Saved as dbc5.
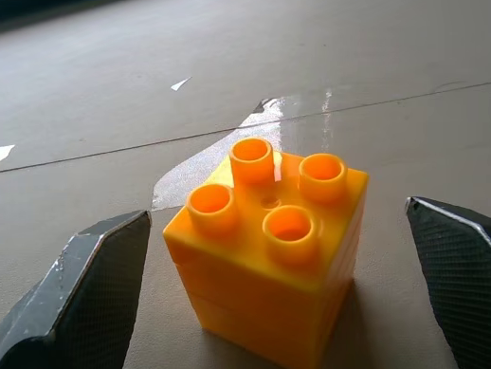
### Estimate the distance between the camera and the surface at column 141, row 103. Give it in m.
0.21

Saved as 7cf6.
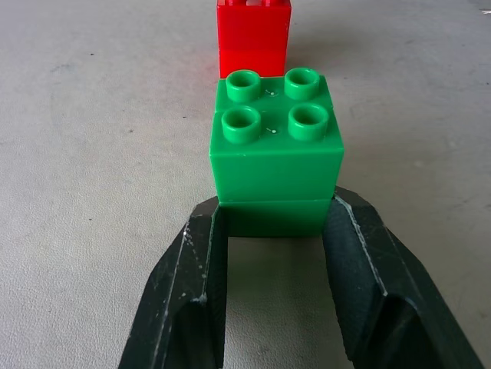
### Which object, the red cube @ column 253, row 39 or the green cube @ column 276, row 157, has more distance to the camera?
red cube

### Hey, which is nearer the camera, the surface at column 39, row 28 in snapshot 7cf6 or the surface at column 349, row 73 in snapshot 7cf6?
surface at column 349, row 73 in snapshot 7cf6

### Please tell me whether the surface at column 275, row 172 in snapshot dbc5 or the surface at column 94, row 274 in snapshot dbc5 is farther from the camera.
surface at column 275, row 172 in snapshot dbc5

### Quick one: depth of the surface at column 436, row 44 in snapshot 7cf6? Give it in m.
0.18

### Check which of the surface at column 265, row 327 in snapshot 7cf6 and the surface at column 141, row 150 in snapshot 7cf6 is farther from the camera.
surface at column 141, row 150 in snapshot 7cf6

